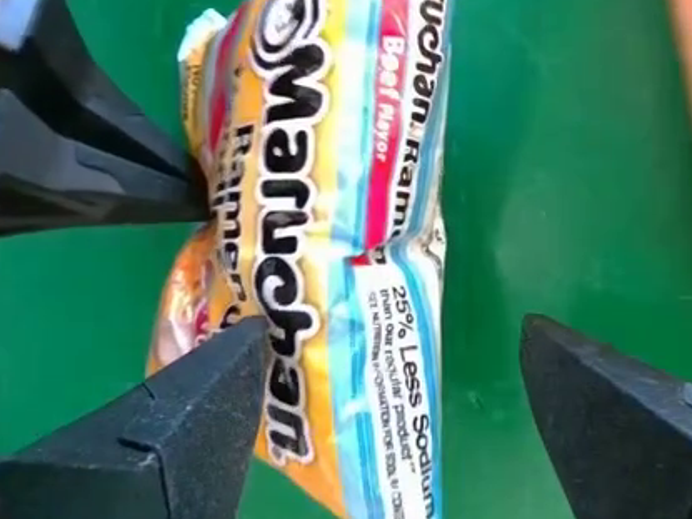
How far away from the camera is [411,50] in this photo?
10.8 cm

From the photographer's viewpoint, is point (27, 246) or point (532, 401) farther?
point (27, 246)

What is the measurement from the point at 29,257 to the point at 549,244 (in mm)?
219

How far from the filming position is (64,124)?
168 millimetres

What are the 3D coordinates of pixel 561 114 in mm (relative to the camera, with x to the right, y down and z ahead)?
(62, -42, 155)

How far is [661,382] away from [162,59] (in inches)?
8.15

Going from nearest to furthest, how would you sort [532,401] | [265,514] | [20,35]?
[532,401], [20,35], [265,514]

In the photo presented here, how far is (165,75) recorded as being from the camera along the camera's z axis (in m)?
0.21

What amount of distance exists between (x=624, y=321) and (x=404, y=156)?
8.1cm

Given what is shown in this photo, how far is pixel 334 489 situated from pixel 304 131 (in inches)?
2.86

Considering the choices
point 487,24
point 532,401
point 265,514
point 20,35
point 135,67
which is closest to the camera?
point 532,401

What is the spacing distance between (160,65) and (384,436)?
0.575 ft

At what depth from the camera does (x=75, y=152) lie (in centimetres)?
15.6

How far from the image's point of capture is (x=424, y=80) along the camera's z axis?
110 mm

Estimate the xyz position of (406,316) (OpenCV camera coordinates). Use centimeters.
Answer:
(1.2, 1.2, 11.1)

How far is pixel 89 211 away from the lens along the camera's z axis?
161mm

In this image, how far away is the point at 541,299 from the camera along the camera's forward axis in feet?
0.51

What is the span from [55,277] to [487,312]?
184mm

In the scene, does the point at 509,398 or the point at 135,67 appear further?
the point at 135,67

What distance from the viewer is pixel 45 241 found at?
0.24 metres

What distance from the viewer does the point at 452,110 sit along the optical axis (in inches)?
6.60

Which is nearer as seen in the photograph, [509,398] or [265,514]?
[509,398]

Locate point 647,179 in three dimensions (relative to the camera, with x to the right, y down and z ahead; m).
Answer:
(0.082, -0.022, 0.144)
